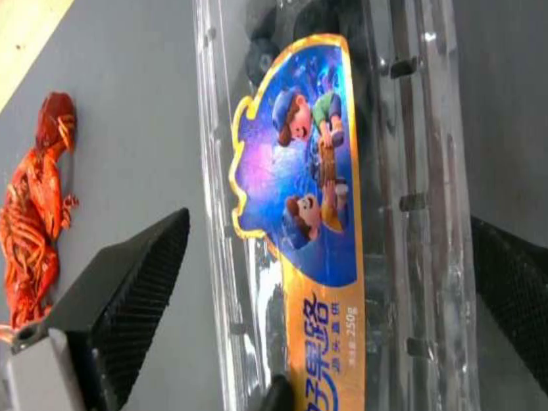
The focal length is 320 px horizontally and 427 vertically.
> Estimate the distance that separates pixel (215, 402) and pixel (497, 219). Answer in centimeters.
16.1 cm
> Distance of pixel (448, 217) from the lens in centimeters?
11.8 cm
> From the camera's point of view, is pixel (109, 93) or pixel (172, 90) farther away?
Pixel (109, 93)
> Distance of pixel (497, 219) from the lens in centimeters?
11.1 cm
